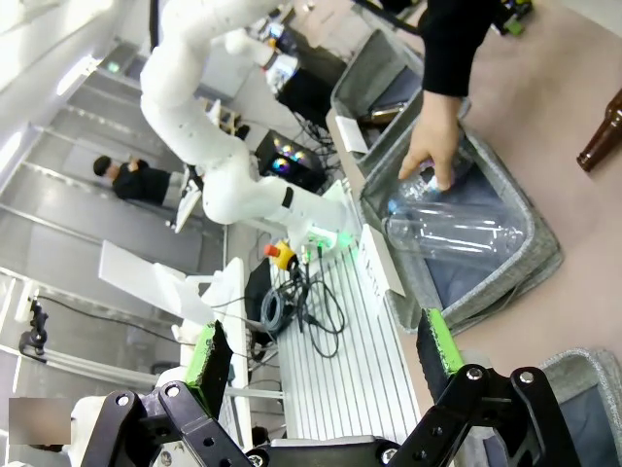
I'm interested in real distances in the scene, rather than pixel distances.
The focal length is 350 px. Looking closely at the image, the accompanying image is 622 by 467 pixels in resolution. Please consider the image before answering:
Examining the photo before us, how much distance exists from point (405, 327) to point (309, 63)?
6.024ft

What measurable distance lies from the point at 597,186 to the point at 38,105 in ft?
15.807

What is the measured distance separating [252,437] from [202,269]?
290.1 cm

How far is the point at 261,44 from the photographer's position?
5.667 ft

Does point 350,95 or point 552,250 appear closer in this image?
point 552,250

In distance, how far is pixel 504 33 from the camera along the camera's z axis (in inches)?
20.27

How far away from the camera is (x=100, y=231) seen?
3119 millimetres

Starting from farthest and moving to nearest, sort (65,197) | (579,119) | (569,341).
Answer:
(65,197) > (579,119) > (569,341)

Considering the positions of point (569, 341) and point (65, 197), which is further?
point (65, 197)

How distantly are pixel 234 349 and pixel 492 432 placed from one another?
2.873 ft

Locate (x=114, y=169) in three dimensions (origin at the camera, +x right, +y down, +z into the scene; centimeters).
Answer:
(-208.8, -75.0, 329.0)

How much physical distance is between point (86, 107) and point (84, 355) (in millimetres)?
3270

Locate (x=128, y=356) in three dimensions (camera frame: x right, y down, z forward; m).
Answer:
(-1.637, 1.038, 2.758)

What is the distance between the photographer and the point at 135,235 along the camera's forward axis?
335.5cm

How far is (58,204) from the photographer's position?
2933 millimetres

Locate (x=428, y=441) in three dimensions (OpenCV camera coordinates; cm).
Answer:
(2.7, 4.7, 7.0)

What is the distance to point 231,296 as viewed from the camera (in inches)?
46.16

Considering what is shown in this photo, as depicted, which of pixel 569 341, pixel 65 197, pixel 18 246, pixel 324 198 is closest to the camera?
pixel 569 341

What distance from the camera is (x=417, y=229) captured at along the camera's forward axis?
57.6 cm

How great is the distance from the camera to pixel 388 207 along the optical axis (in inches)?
23.89

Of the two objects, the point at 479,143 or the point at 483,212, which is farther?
the point at 483,212

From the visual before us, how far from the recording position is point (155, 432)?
0.091 m

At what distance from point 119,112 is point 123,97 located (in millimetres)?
393
